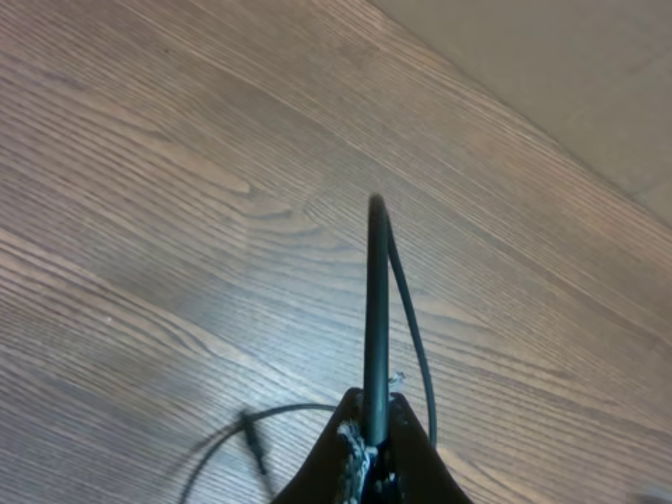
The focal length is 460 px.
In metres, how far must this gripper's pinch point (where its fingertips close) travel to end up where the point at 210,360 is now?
0.282

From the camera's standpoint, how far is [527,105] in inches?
19.93

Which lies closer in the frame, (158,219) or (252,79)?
(158,219)

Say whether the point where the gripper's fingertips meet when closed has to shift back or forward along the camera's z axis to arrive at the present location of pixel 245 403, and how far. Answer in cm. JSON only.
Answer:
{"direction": "forward", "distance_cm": 25.9}

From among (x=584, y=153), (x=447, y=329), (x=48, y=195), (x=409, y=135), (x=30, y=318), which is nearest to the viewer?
(x=30, y=318)

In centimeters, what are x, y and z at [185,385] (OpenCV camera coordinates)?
(-10.9, 9.8, 34.5)

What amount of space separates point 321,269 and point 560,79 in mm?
326

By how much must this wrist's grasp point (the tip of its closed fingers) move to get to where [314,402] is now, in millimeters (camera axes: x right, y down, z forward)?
(-25, 87, 273)

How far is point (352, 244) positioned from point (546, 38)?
0.925 feet

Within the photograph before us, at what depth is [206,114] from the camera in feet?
1.313

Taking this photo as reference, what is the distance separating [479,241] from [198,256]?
0.884 ft

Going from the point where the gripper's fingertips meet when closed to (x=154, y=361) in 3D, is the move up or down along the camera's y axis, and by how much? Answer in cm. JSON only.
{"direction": "down", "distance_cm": 4.6}

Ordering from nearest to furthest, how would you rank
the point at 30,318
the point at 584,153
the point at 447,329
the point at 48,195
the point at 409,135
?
the point at 30,318, the point at 48,195, the point at 447,329, the point at 409,135, the point at 584,153

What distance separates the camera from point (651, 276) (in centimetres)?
52.3

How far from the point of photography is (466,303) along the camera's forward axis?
43.3 centimetres

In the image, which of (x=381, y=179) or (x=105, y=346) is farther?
(x=381, y=179)

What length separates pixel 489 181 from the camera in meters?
0.479

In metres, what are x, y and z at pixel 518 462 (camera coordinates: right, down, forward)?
(0.172, 0.198, 0.410)

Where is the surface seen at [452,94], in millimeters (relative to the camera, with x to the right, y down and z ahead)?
(130, -174, 492)

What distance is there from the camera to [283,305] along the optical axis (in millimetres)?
380

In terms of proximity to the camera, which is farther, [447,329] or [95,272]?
[447,329]

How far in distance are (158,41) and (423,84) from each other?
25.8 cm

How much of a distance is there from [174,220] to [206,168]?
5.2 cm

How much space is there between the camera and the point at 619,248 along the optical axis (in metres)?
0.517

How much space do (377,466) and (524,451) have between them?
0.415m

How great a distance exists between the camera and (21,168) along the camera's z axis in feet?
1.142

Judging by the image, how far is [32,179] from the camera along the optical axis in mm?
348
